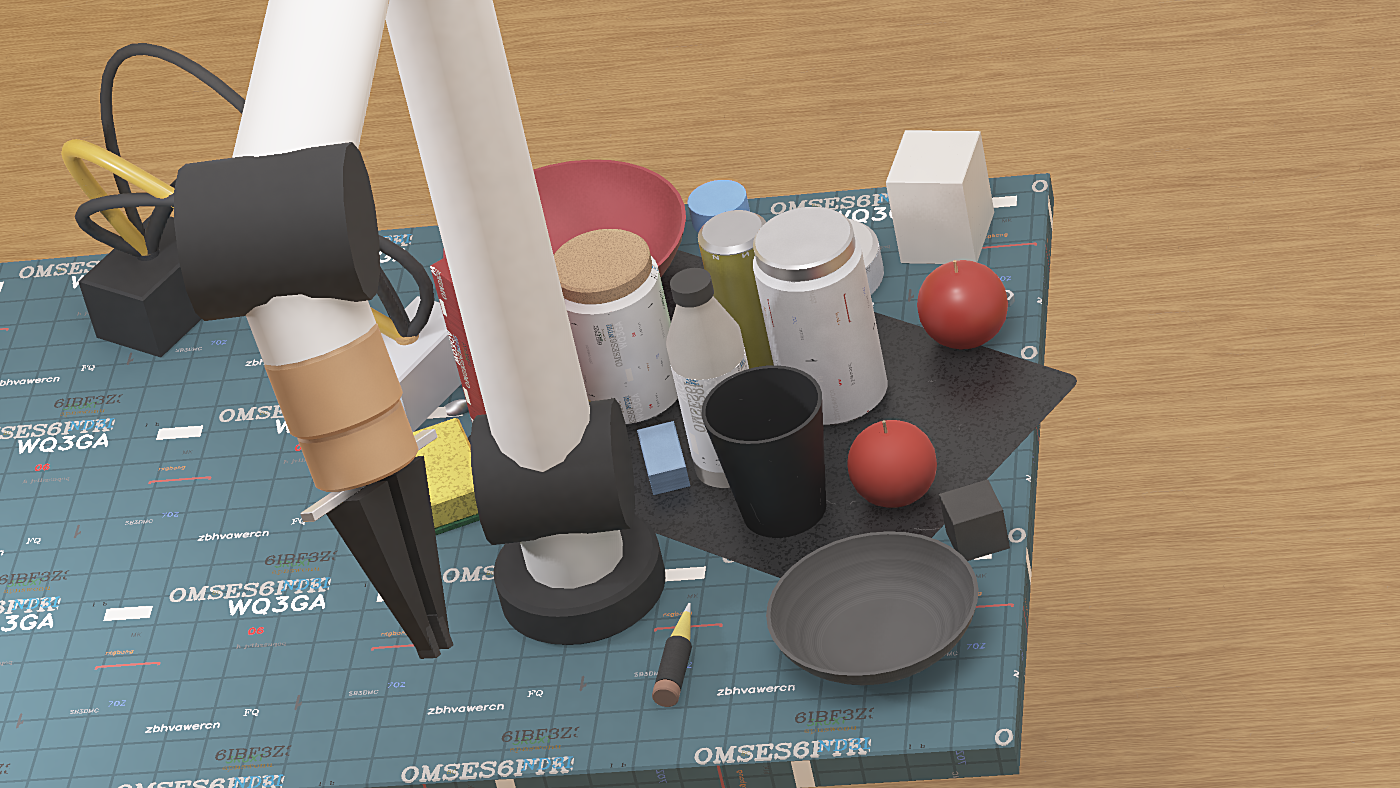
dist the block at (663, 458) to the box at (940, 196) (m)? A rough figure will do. 0.3
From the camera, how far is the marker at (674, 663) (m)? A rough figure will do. 3.2
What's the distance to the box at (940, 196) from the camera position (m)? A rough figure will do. 3.5
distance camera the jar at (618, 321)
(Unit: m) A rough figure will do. 3.4
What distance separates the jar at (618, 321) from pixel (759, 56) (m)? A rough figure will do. 1.6
